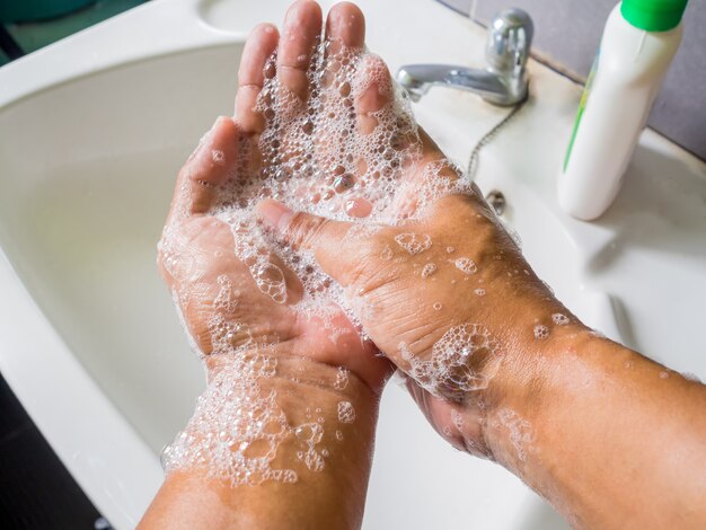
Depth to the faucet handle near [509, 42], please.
Approx. 87.9 centimeters.
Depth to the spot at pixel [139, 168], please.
Approx. 105.6 centimeters.
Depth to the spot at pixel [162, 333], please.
Approx. 99.9 centimeters.
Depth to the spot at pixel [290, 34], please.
Approx. 85.2 centimeters.
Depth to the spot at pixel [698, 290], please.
Approx. 83.1 centimeters.
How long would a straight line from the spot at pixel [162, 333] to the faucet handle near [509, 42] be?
Approx. 43.3 centimeters.
